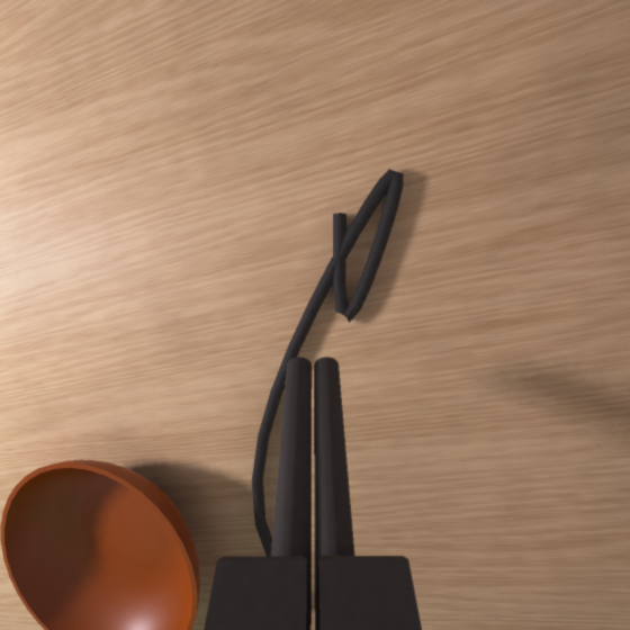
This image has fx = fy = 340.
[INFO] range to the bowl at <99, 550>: 23.1 cm
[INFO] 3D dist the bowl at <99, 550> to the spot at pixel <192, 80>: 30.1 cm
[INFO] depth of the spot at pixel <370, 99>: 15.7 cm
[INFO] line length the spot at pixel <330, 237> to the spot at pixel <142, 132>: 11.9 cm
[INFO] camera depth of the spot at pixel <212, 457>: 20.5 cm
